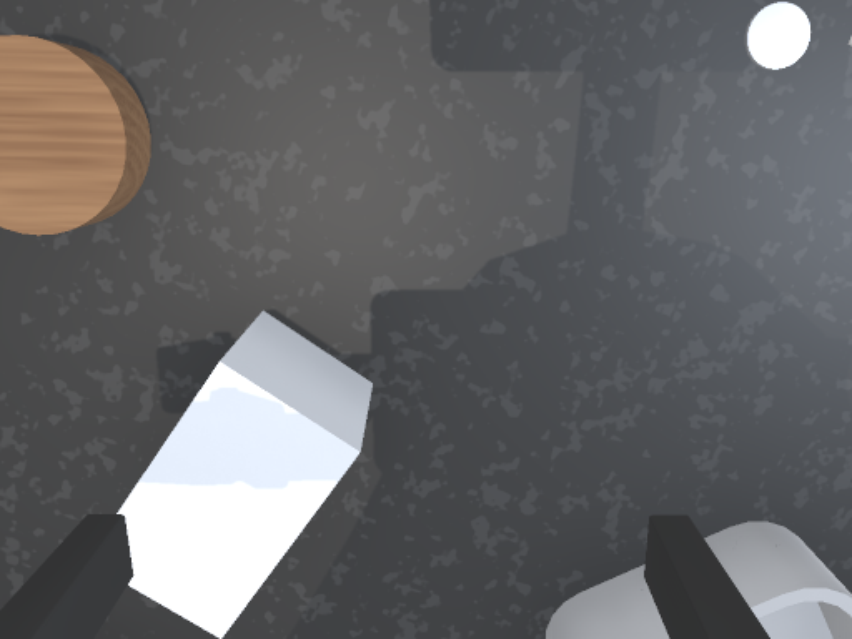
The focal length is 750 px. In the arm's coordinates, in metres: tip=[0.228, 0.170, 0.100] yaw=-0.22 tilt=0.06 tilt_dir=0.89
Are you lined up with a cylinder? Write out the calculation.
Cylinder: pixel (65, 137)
Spot straight below the gripper: (402, 349)
Gap right in the picture ~ -0.096 m
Gap up in the picture ~ 0.072 m
Picture right, in the arm's axes = (cos(yaw), sin(yaw)) = (cos(-0.22), sin(-0.22)) = (0.976, -0.218)
Picture up, in the arm's axes = (-sin(yaw), cos(yaw)) = (0.218, 0.976)
Move = gap right * picture right + gap up * picture up = -0.096 * (0.976, -0.218) + 0.072 * (0.218, 0.976) = (-0.078, 0.091) m
Target = tip + move = (0.228, 0.170) + (-0.078, 0.091) = (0.150, 0.261) m
Distance to move = sqrt((-0.078)**2 + 0.091**2) = 0.120 m
Lined up (within 0.02 m)? 0.120 >= 0.02, so no
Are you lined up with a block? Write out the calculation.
Block: pixel (243, 473)
Spot straight below the gripper: (402, 349)
Gap right in the picture ~ -0.043 m
Gap up in the picture ~ -0.018 m
Picture right, in the arm's axes = (cos(yaw), sin(yaw)) = (cos(-0.22), sin(-0.22)) = (0.976, -0.218)
Picture up, in the arm's axes = (-sin(yaw), cos(yaw)) = (0.218, 0.976)
Move = gap right * picture right + gap up * picture up = -0.043 * (0.976, -0.218) + (-0.018) * (0.218, 0.976) = (-0.046, -0.008) m
Target = tip + move = (0.228, 0.170) + (-0.046, -0.008) = (0.182, 0.162) m
Distance to move = sqrt((-0.046)**2 + (-0.008)**2) = 0.047 m
Lined up (within 0.02 m)? 0.047 >= 0.02, so no
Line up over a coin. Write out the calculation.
Coin: pixel (777, 35)
Spot straight below the gripper: (402, 349)
Gap right in the picture ~ 0.116 m
Gap up in the picture ~ 0.099 m
Picture right, in the arm's axes = (cos(yaw), sin(yaw)) = (cos(-0.22), sin(-0.22)) = (0.976, -0.218)
Picture up, in the arm's axes = (-sin(yaw), cos(yaw)) = (0.218, 0.976)
Move = gap right * picture right + gap up * picture up = 0.116 * (0.976, -0.218) + 0.099 * (0.218, 0.976) = (0.135, 0.071) m
Target = tip + move = (0.228, 0.170) + (0.135, 0.071) = (0.363, 0.241) m
Distance to move = sqrt(0.135**2 + 0.071**2) = 0.153 m
Lined up to begin with (within 0.02 m)? 0.153 >= 0.02, so no
